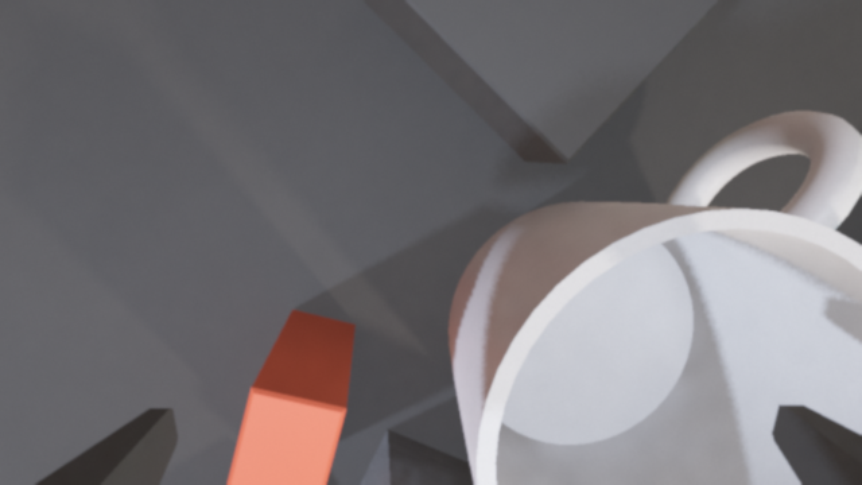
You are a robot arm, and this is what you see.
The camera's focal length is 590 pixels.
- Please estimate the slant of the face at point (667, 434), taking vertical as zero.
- 4°
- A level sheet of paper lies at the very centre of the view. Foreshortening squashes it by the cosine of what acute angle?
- 10°
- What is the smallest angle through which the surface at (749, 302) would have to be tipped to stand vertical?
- 4°
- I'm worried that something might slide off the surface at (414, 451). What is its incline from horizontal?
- 90°
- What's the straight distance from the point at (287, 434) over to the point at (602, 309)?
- 10.9 centimetres
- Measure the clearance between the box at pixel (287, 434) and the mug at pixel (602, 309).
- 2.5 centimetres
